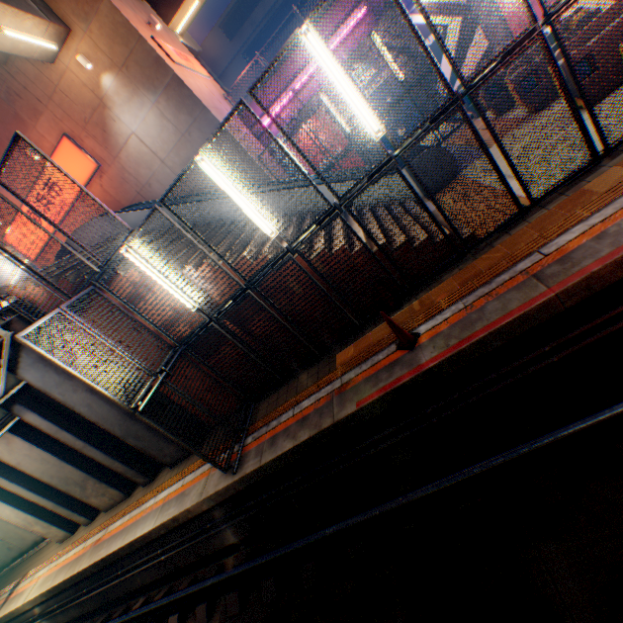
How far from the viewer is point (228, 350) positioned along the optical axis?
7.83 meters

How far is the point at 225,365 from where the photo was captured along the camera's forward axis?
8.41 m

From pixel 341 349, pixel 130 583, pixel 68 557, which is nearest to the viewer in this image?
pixel 341 349

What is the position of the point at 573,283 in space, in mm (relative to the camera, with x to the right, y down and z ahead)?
(3543, -377, 4295)

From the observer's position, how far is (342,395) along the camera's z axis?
621 centimetres

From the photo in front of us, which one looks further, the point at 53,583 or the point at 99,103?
the point at 99,103

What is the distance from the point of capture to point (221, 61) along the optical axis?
32.0 metres

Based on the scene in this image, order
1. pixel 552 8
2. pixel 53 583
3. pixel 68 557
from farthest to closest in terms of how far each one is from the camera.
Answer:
pixel 68 557 > pixel 53 583 > pixel 552 8

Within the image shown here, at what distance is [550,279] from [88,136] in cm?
1715

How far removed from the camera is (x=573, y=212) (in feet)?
17.0

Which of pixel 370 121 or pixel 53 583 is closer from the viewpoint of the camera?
pixel 370 121

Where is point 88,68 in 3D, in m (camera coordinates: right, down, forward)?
(-8.50, -9.24, 12.02)

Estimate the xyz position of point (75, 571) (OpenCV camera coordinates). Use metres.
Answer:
(-7.15, 7.88, 9.59)

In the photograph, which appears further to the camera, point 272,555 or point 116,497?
point 116,497

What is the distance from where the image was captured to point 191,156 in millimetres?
13627

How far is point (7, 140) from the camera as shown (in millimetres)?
13642

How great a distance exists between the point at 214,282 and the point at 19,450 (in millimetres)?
8885

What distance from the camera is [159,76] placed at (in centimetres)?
1228

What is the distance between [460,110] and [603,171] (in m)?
2.66

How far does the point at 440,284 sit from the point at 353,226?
281cm

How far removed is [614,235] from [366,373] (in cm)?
422

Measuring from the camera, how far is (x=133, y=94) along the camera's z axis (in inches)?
496

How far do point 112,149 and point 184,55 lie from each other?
19.2 ft
